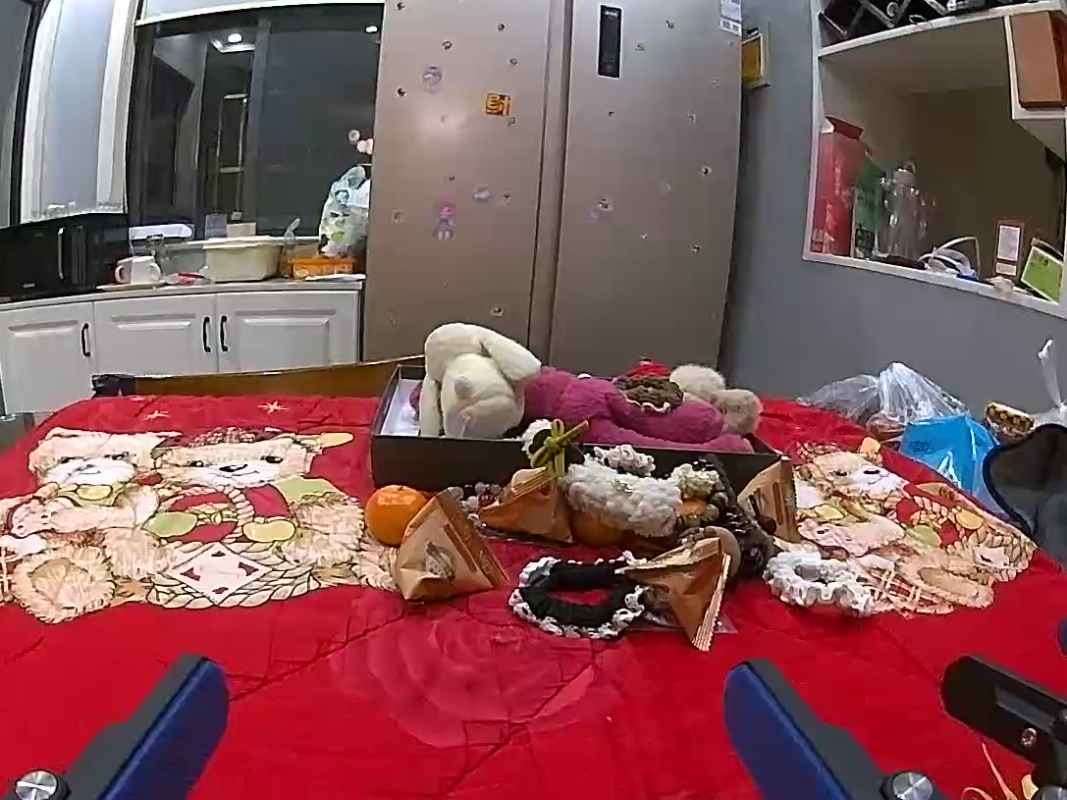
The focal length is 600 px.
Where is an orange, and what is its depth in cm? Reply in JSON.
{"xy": [390, 511], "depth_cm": 34.8}
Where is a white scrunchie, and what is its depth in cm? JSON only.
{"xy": [788, 573], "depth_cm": 31.5}
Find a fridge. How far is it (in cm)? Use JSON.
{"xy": [560, 99], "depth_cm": 118.7}
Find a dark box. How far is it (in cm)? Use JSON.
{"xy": [400, 458], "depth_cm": 41.9}
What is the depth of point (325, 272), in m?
1.793
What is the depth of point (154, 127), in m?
1.835
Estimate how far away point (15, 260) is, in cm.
149.6
